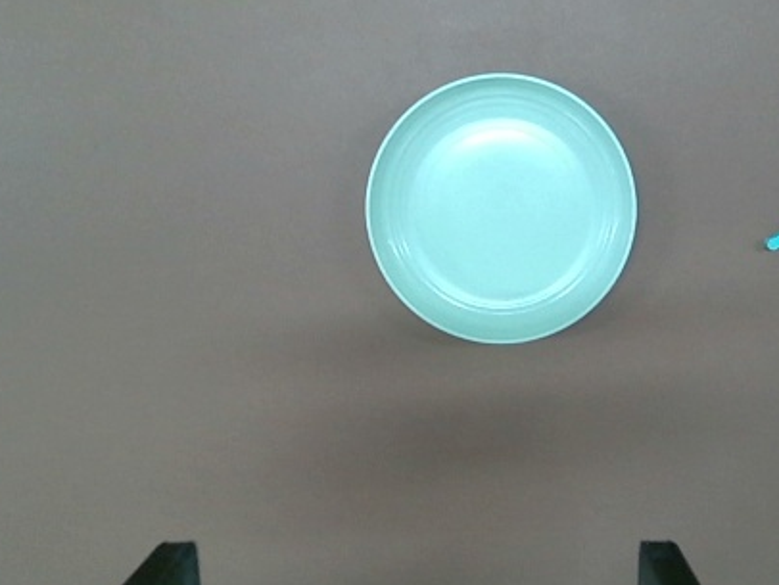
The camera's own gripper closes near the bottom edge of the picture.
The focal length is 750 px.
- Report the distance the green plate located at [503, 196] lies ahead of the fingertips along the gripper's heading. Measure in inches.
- 16.0 inches
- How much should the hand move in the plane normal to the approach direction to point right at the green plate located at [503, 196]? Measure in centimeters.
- Right by 3.6 centimeters, up by 8.8 centimeters
